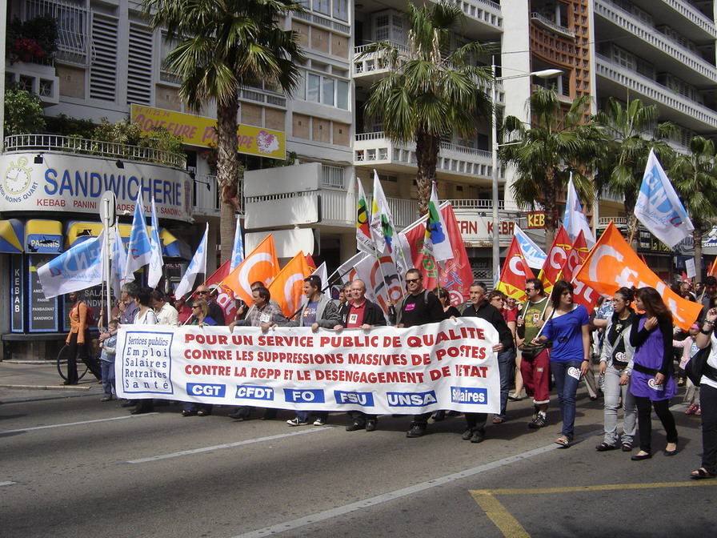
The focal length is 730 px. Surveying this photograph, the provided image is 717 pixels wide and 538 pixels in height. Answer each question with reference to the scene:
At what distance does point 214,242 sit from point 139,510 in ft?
66.1

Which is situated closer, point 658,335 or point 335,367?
point 658,335

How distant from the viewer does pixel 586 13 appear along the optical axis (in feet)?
134

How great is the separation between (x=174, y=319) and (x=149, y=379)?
985mm

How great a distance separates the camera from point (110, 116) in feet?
69.8

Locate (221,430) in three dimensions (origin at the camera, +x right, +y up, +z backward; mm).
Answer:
(-1723, -2025, -9195)

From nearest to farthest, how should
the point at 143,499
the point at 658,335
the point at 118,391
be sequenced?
the point at 143,499, the point at 658,335, the point at 118,391

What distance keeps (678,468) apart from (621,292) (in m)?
2.37

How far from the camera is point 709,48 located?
196ft

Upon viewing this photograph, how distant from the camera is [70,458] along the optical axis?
7766 millimetres

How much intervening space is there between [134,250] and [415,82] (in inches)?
316

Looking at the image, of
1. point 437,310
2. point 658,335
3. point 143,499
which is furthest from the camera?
point 437,310

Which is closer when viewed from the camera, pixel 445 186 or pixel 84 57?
pixel 84 57

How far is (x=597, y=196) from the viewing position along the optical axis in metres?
32.2

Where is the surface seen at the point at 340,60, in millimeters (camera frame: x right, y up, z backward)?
(-708, 8202, -28812)

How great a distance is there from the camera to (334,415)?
1035cm

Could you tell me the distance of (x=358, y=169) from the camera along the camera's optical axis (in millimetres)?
30016

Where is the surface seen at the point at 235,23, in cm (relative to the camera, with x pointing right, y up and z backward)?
(-278, 554, -1655)

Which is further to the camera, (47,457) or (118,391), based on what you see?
(118,391)

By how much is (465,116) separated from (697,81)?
47.2m

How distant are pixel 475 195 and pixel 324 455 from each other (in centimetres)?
2954

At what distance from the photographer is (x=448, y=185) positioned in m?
34.3

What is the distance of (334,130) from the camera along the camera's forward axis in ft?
94.8
